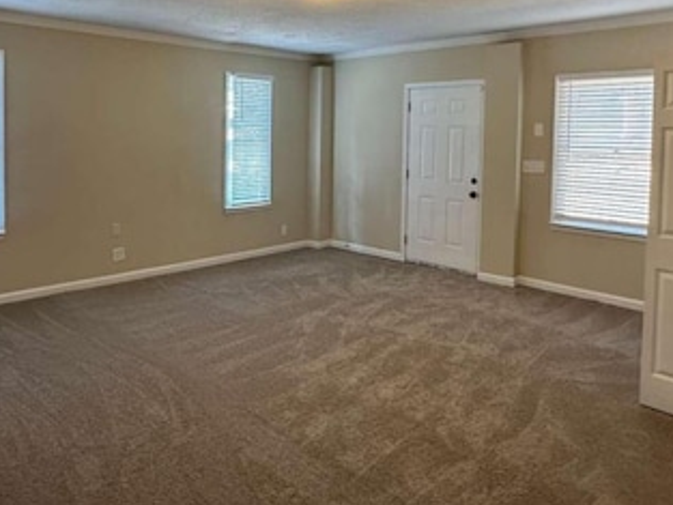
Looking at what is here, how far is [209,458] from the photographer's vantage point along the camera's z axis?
288 cm

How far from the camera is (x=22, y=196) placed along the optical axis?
4.84 meters

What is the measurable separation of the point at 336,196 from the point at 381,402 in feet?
14.2

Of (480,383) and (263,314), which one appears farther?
(263,314)

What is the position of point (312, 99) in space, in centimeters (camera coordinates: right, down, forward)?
(-31, -191, 731)

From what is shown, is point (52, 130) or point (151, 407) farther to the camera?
point (52, 130)

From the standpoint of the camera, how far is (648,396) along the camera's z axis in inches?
143

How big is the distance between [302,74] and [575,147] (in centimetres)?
321

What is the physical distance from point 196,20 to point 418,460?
12.3ft

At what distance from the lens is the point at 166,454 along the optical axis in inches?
114

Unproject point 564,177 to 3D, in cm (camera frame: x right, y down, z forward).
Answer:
(204, -72, 569)

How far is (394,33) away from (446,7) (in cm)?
125

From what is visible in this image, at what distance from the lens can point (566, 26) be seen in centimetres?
534

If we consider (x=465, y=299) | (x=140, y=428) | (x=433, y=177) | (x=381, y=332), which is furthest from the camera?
(x=433, y=177)

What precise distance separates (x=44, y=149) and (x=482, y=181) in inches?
163

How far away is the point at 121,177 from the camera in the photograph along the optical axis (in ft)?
18.1

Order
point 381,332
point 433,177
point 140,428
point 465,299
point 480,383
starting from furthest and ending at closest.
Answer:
point 433,177, point 465,299, point 381,332, point 480,383, point 140,428

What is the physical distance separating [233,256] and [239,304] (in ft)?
5.33

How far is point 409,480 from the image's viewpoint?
282 centimetres

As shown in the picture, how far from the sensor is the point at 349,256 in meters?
7.15

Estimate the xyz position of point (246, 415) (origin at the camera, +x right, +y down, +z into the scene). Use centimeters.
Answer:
(-49, 82, 328)

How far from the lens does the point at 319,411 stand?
3.38 metres

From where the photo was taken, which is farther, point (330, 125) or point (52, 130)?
point (330, 125)
